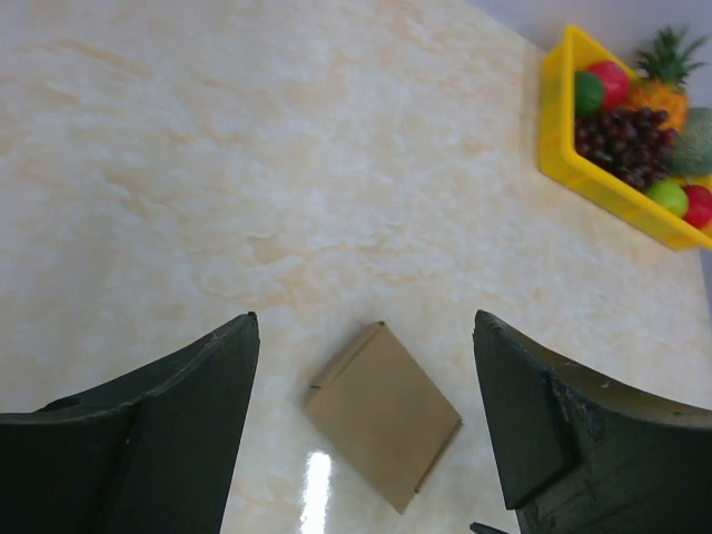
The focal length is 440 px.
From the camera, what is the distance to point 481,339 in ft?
0.454

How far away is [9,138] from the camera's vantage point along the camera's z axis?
324mm

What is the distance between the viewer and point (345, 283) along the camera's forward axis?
0.427m

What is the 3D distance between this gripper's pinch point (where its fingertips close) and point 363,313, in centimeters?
28.0

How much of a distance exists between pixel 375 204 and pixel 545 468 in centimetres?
39.5

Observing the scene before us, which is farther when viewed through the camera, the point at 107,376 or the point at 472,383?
the point at 472,383

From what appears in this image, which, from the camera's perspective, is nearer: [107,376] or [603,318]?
[107,376]

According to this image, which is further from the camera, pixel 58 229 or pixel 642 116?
pixel 642 116

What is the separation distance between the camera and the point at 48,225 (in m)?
0.322

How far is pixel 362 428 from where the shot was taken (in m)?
0.370

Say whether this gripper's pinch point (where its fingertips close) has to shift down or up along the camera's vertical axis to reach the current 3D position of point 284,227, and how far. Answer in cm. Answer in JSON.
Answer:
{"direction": "up", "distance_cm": 5.7}

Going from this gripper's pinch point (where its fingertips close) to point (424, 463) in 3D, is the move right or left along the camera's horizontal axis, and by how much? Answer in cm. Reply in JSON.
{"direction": "right", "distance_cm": 5.5}

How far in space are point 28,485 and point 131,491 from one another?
0.064 ft

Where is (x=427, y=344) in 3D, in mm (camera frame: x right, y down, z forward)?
(69, 80, 454)

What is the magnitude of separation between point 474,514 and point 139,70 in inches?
20.70

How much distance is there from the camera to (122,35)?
0.383 meters

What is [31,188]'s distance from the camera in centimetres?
32.3

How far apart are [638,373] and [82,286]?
67.6 centimetres

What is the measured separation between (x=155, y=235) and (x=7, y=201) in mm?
101

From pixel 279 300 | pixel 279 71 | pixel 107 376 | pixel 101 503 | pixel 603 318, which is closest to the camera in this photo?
pixel 101 503

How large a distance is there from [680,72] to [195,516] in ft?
2.805

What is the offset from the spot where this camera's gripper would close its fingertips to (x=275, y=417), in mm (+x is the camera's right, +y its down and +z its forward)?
(-74, 107, 215)

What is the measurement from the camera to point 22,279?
307 mm

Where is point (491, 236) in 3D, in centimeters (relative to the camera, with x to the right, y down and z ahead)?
(16.0, -3.9, 53.7)

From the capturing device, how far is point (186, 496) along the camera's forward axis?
0.091 metres

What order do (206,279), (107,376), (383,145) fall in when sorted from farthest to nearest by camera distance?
(383,145) > (206,279) > (107,376)

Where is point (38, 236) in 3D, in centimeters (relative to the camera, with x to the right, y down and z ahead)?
(-23.9, -2.3, 31.7)
